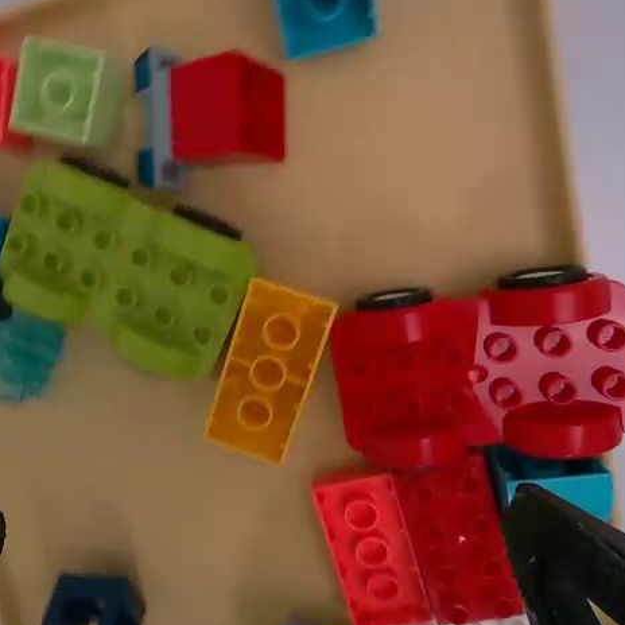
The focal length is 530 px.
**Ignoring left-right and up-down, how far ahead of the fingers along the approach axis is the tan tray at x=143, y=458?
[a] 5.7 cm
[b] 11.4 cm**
b

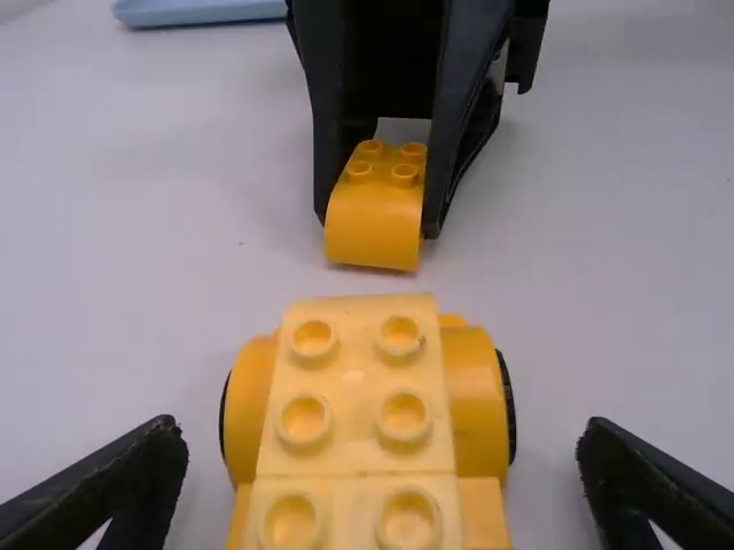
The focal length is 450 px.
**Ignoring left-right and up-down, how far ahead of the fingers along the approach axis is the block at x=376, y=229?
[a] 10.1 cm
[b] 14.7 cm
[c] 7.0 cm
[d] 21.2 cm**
c

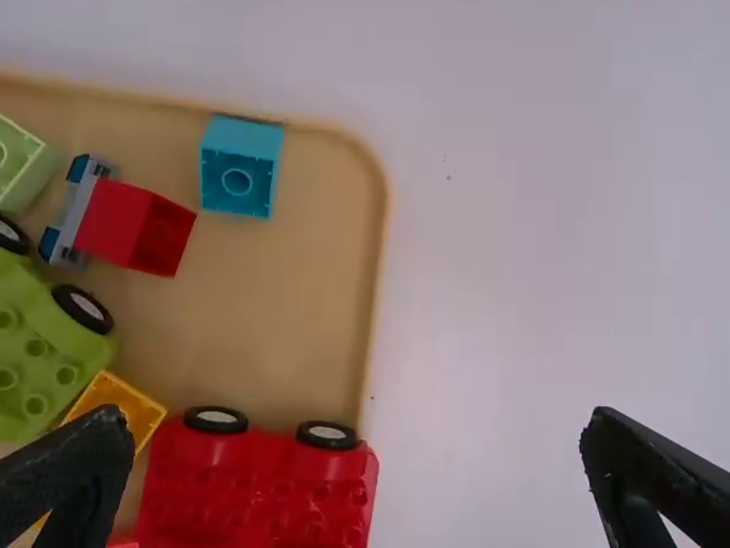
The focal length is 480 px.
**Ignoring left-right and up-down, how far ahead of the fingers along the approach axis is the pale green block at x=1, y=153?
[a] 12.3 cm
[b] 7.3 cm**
a

